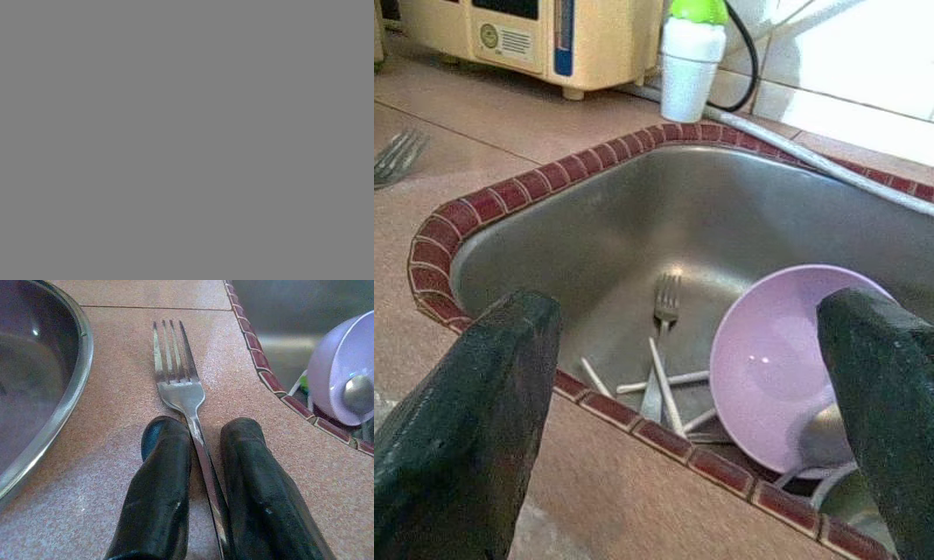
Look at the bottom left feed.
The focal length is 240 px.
Which is closer: point (193, 420), point (99, 325)?

Point (193, 420).

how about the steel dish seen at (35, 391), is it farther than 200 mm from the camera

Nope.

Find the distance between the fork seen at (180, 379) and the camera. Use millimeters. Roughly is fine.

134 mm.

distance from the steel dish seen at (35, 391) to the fork seen at (180, 379)? Use millimeters. Roughly is fine.

73 mm.

Checking: how far is point (256, 468) from my camera right now? Use millimeters. Roughly is fine.

68 mm.

Of the two, point (49, 518) and point (147, 366), which one is farther back?

Point (147, 366).

